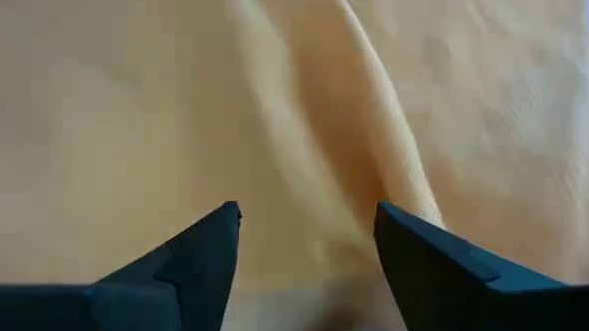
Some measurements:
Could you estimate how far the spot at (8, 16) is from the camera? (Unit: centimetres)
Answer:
21.4 cm
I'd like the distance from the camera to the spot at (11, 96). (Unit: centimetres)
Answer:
20.6 cm
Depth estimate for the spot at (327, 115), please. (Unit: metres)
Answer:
0.225 m
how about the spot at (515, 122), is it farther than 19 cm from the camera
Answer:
yep
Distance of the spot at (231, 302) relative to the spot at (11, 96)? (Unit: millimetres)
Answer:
196 mm
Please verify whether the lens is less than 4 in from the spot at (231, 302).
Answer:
nope
